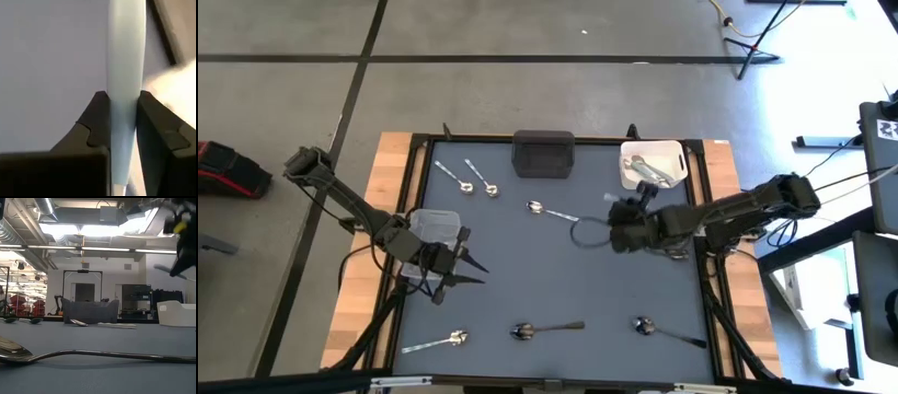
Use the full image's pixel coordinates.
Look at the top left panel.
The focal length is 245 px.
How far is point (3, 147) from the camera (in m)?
0.210
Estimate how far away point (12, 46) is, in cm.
23.5
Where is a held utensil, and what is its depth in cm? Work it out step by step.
Position in the image: (126, 51)
Opposite edges: (107, 93), (139, 94)
Apparent size = √((139 − 107)² + (94 − 93)²) = 32 px
True size ≈ 1.3 cm
Depth = focal length × true size / apparent size = 245 × 1.3 / 32 = 10.0 cm
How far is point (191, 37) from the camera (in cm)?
216.7
